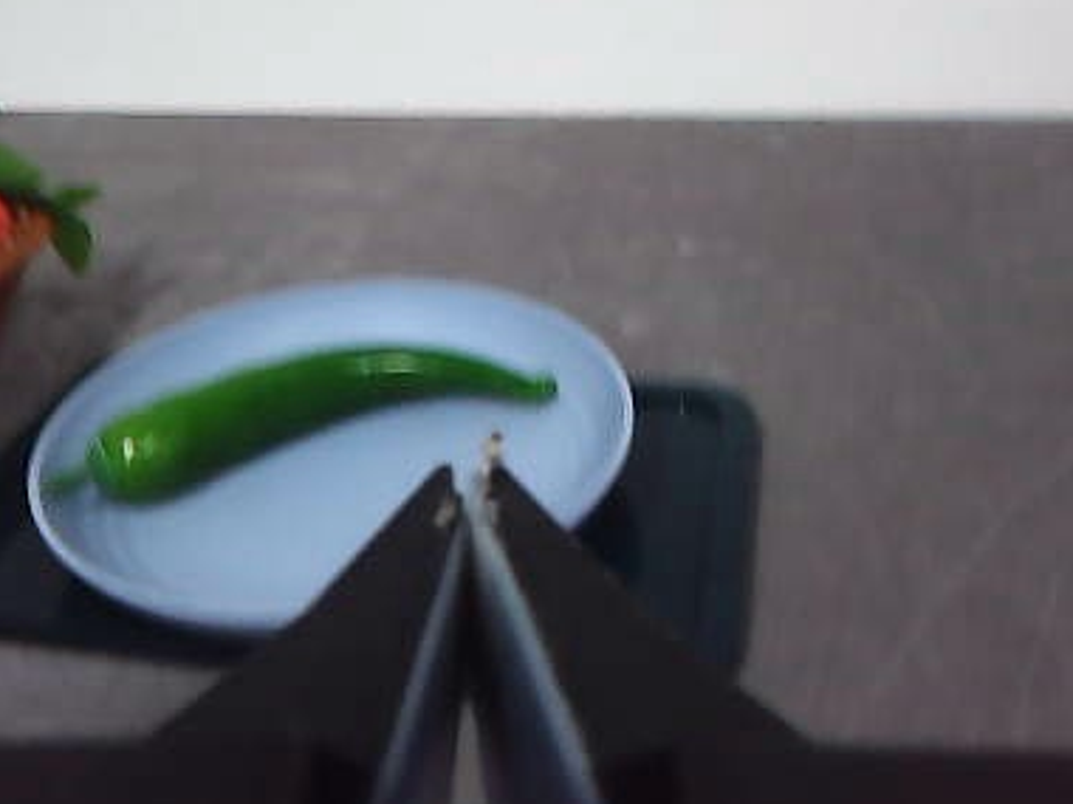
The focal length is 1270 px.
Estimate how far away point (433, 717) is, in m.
0.102
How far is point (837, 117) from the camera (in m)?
0.727
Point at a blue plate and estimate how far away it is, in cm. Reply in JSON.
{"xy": [252, 554], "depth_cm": 40.6}
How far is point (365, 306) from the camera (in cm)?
49.6
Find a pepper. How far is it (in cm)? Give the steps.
Location: (309, 404)
Edge pixels: (54, 472), (489, 361)
Size in the image = √((489 - 54)² + (472 - 361)²) = 449 px
Real size ≈ 15.5 cm
Distance = focal length × real size / size in the image = 1270 × 15.5 / 449 = 43.8 cm
